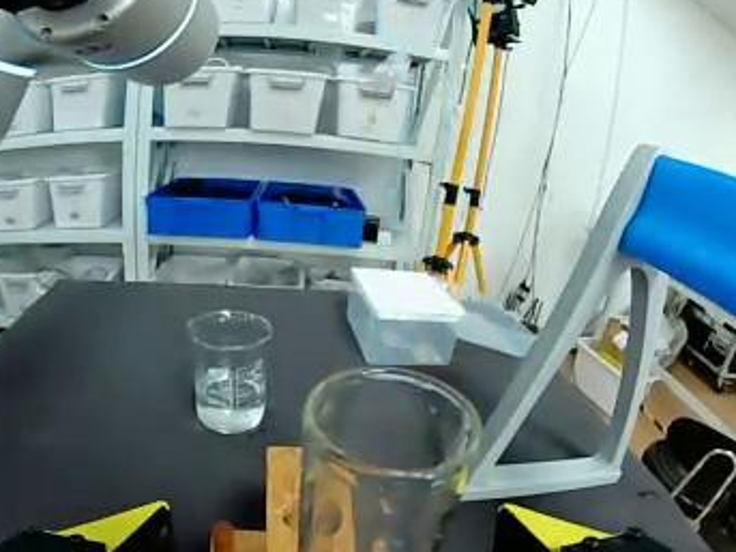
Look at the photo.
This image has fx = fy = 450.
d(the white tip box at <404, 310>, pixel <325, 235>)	1282 mm
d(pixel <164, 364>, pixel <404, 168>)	1968 mm
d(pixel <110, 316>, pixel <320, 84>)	1262 mm
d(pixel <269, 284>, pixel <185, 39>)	1866 mm
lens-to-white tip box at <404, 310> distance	467 mm
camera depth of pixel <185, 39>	262 mm
